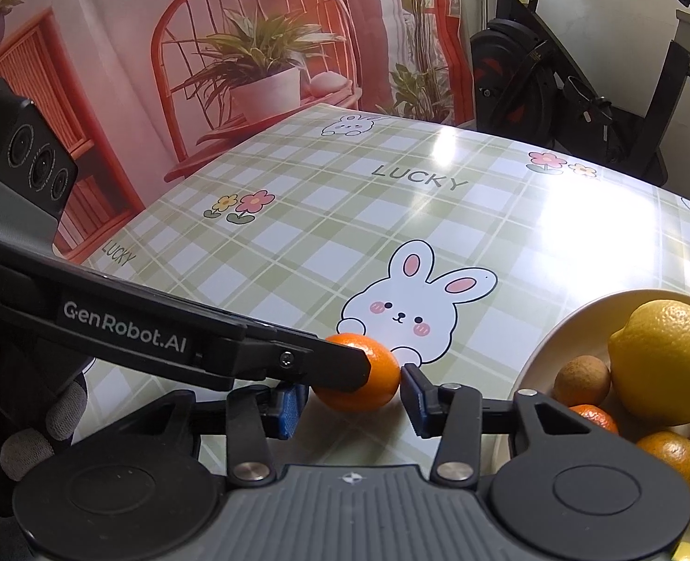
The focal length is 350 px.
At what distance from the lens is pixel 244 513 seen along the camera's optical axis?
1.77 inches

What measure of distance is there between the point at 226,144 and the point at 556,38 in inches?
36.11

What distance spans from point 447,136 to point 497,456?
344 millimetres

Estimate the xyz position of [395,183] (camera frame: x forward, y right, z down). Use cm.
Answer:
(30.0, 4.5, -8.6)

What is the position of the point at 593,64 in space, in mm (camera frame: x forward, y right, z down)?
(774, 829, -737)

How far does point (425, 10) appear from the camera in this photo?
27.85 inches

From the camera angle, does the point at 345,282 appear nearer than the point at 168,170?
Yes

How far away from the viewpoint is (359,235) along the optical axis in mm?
260

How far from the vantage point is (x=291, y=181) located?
0.346 metres

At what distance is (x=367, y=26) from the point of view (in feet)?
2.000

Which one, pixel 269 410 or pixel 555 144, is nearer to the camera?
pixel 269 410

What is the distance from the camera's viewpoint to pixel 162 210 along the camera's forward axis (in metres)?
0.384

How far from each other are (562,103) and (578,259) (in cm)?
90.5

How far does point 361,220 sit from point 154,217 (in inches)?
10.55

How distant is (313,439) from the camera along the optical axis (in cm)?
15.9

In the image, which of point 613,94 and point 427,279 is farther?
point 613,94

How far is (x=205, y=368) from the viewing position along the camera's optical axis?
0.246 ft
